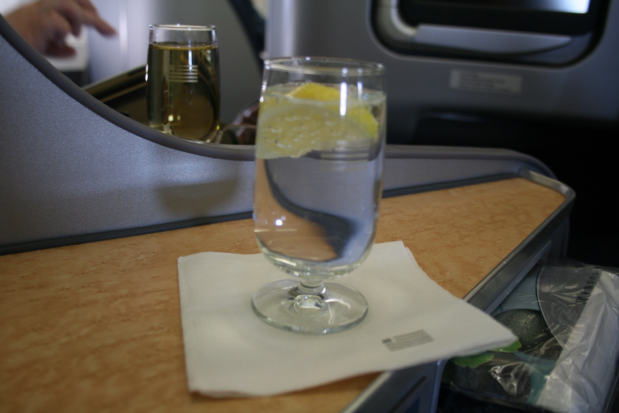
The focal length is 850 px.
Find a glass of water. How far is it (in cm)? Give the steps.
Location: (317, 187)
Endpoints: (308, 332), (326, 59)
Span in the image = √((326 - 308)² + (332 - 59)²) = 274 px
Actual span ≈ 13.1 cm
Distance = focal length × actual span / span in the image = 850 × 13.1 / 274 = 40.6 cm
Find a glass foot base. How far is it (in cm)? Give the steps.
Location: (309, 306)
Endpoints: (251, 302), (366, 309)
Span in the image = √((366 - 251)² + (309 - 302)²) = 115 px
Actual span ≈ 5.9 cm
Distance = focal length × actual span / span in the image = 850 × 5.9 / 115 = 43.6 cm
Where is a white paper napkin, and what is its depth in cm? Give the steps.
Location: (319, 358)
Endpoints: (183, 331), (509, 331)
Span in the image = 509 - 183 = 326 px
Actual span ≈ 15.7 cm
Distance = focal length × actual span / span in the image = 850 × 15.7 / 326 = 40.9 cm
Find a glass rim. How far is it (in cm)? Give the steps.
Location: (327, 65)
Endpoints: (264, 62), (386, 69)
Span in the image = √((386 - 264)² + (69 - 62)²) = 122 px
Actual span ≈ 6.0 cm
Distance = focal length × actual span / span in the image = 850 × 6.0 / 122 = 41.8 cm
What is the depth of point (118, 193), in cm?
51.0
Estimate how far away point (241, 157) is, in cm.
54.7
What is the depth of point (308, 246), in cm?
40.9
